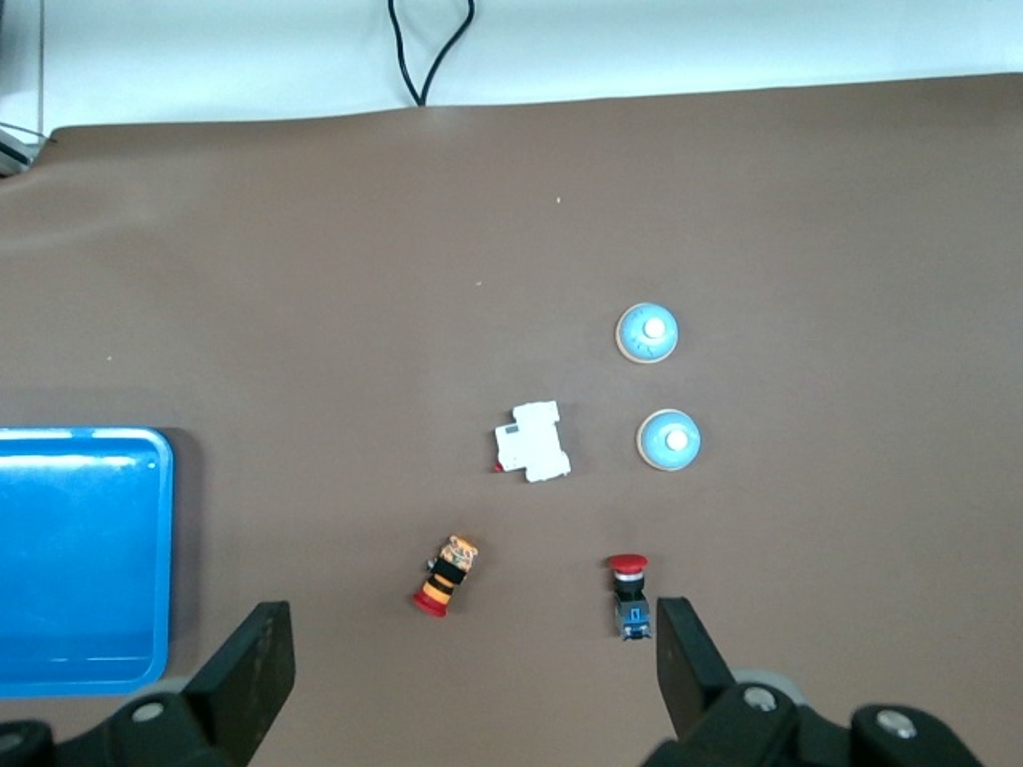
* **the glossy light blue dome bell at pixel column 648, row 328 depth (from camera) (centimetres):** 63.0
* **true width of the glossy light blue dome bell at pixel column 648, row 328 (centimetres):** 6.4
